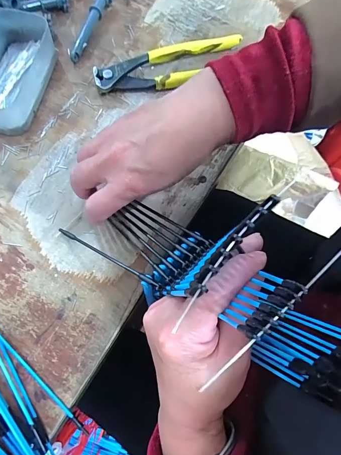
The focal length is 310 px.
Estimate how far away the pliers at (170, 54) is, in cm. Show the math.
Edges: (94, 79), (240, 42)
Physical size parallel to the image plane ≈ 16.1 cm
Size in the image = √((240 - 94)² + (79 - 42)²) = 151 px
Depth = focal length · physical size / size in the image = 310 · 16.1 / 151 = 33.1 cm
